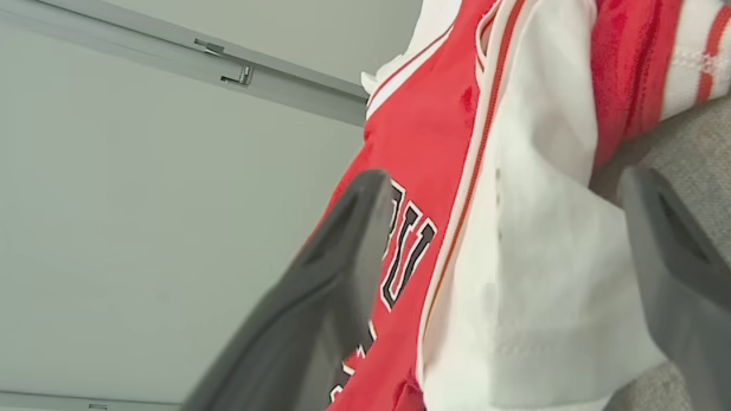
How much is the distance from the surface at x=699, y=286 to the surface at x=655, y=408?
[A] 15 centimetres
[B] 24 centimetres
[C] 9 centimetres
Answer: C
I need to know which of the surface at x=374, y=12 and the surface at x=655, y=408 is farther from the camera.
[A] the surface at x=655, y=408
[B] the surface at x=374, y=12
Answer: B
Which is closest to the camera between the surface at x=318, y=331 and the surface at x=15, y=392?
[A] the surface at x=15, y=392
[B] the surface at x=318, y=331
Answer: B
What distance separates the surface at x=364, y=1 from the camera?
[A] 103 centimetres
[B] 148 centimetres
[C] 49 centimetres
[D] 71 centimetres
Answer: D
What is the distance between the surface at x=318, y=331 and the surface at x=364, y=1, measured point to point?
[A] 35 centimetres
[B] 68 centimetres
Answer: B
